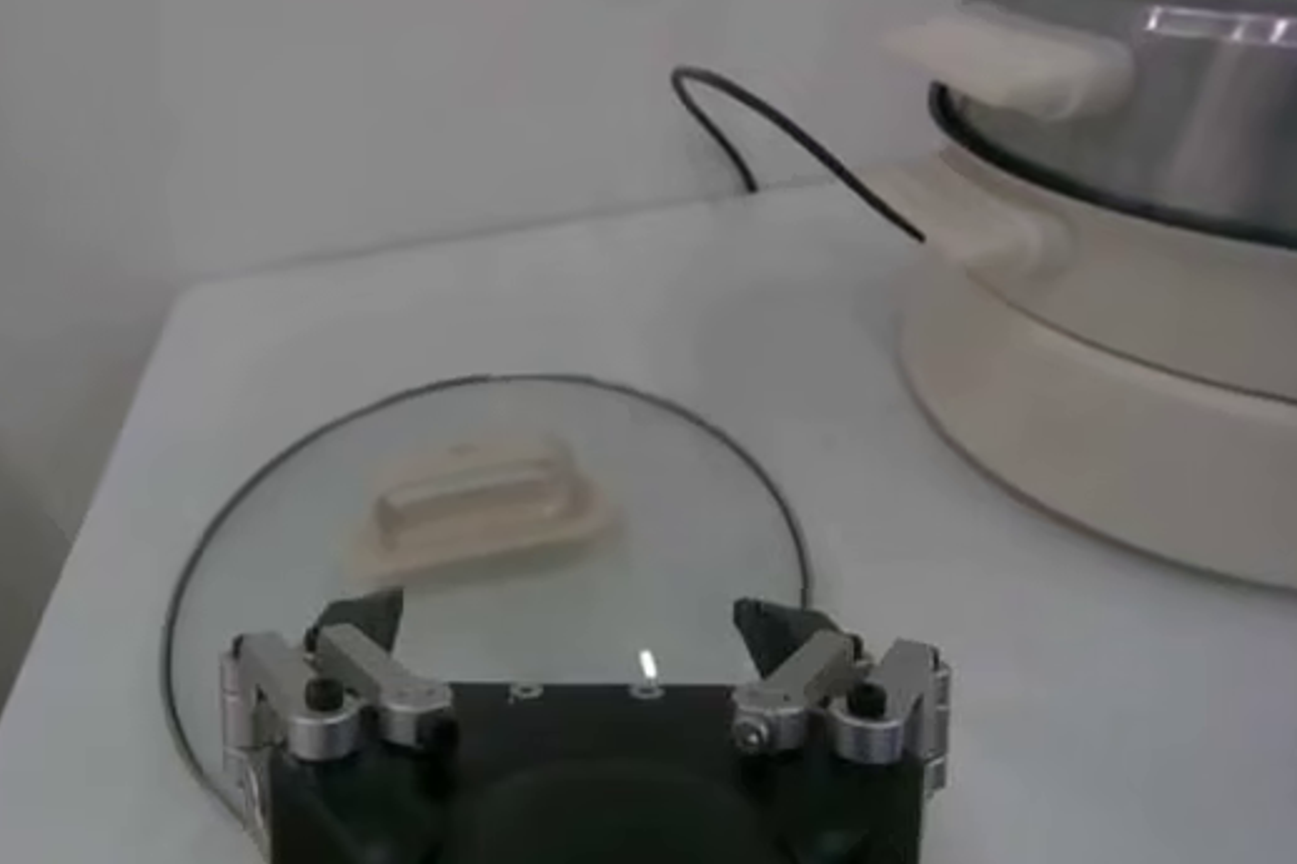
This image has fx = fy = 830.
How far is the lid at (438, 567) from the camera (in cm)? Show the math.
Physical span ≈ 28.2 cm
Edges: (166, 631), (775, 489)
Apparent span = √((775 − 166)² + (631 − 489)²) = 625 px
Depth = focal length × physical span / apparent span = 830 × 28.2 / 625 = 37.4 cm
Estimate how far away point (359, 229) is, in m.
0.626
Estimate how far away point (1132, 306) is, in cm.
29.7
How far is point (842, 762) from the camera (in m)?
0.147
